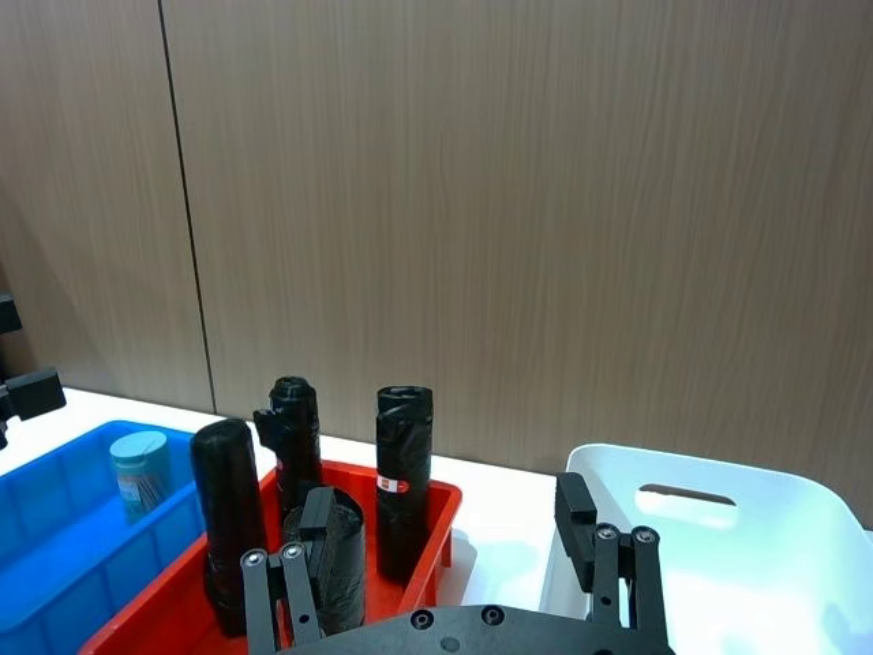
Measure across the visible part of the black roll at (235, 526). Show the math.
Physical span ≈ 3.8 cm
Edges: (207, 530), (262, 524)
Apparent span = sqrt((262 - 207)^2 + (530 - 524)^2) = 55 px
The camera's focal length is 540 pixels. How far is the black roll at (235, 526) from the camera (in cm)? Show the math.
Depth = focal length * physical span / apparent span = 540 * 3.8 / 55 = 37.3 cm
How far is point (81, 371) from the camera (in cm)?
80.4
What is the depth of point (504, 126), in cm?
52.4
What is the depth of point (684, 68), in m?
0.463
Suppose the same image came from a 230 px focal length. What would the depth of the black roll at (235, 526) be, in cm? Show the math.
Depth = focal length * physical span / apparent span = 230 * 3.8 / 55 = 15.9 cm
